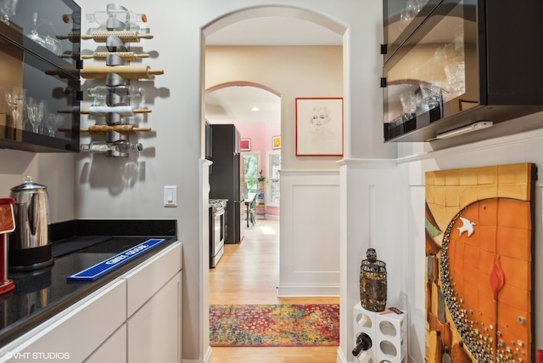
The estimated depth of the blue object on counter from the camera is 4 feet.
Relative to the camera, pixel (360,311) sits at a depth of 6 feet.
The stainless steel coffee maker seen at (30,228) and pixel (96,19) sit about 4 feet from each other.
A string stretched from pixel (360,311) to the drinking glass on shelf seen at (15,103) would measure 6 feet.
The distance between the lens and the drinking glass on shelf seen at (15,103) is 4 feet.
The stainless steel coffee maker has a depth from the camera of 4 feet.
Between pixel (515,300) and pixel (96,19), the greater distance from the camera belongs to pixel (96,19).
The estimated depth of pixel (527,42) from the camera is 3 feet.
